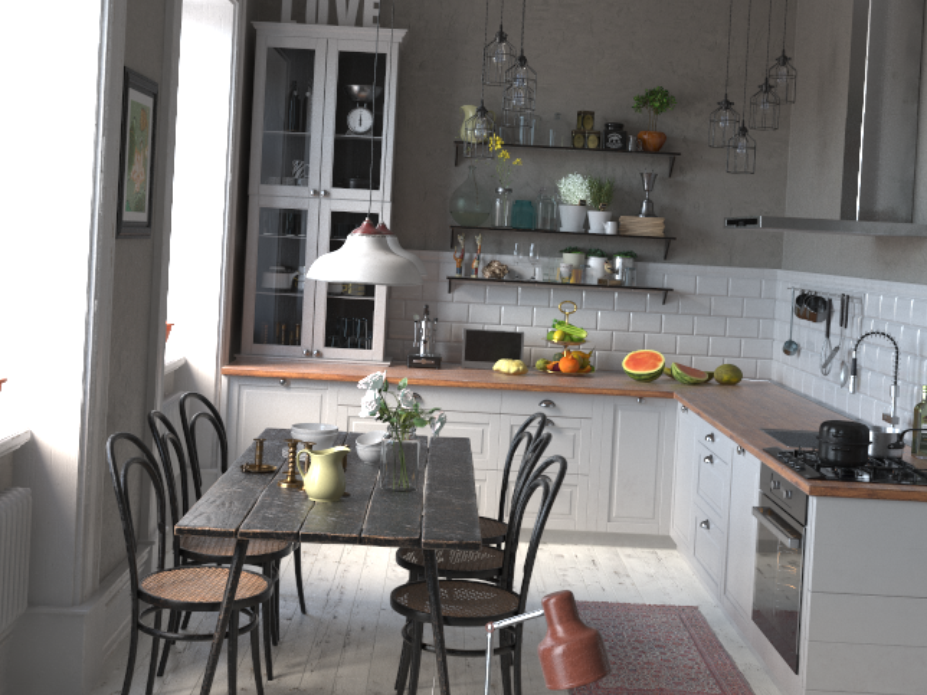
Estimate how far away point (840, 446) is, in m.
4.393
